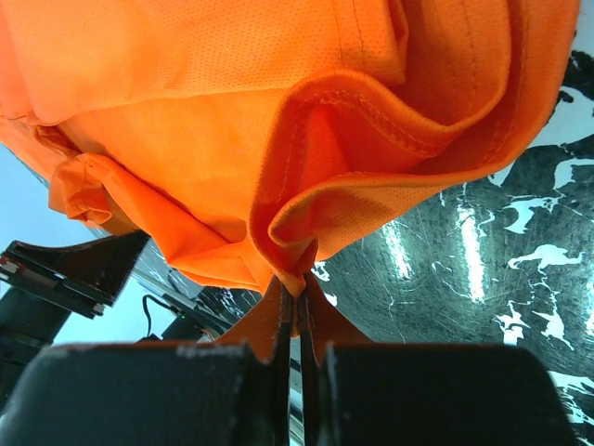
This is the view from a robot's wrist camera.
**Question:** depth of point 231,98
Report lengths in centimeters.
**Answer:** 14.9 cm

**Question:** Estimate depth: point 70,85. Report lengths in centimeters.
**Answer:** 20.7 cm

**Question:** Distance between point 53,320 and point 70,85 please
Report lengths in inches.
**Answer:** 9.0 in

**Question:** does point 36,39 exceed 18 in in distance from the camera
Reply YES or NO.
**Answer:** NO

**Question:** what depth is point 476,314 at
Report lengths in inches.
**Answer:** 6.3 in

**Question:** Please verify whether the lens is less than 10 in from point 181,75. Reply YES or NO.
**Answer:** YES

